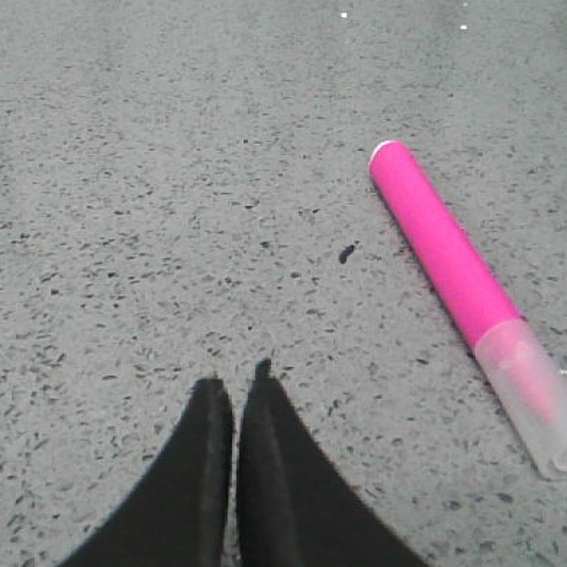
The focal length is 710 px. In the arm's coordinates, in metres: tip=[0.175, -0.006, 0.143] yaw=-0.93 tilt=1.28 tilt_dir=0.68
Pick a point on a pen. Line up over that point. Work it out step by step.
Pen: at (479, 296)
Going straight down, the gripper lands at: (251, 563)
Gap right in the picture ~ 0.060 m
Gap up in the picture ~ 0.064 m
Picture right, in the arm's axes = (cos(yaw), sin(yaw)) = (cos(-0.93), sin(-0.93)) = (0.598, -0.802)
Picture up, in the arm's axes = (-sin(yaw), cos(yaw)) = (0.802, 0.598)
Move = gap right * picture right + gap up * picture up = 0.060 * (0.598, -0.802) + 0.064 * (0.802, 0.598) = (0.087, -0.010) m
New position = tip + move = (0.175, -0.006) + (0.087, -0.010) = (0.262, -0.016) m
Length of the move = sqrt(0.087**2 + (-0.010)**2) = 0.088 m
Lined up to begin with (within 0.02 m)? 0.088 >= 0.02, so no
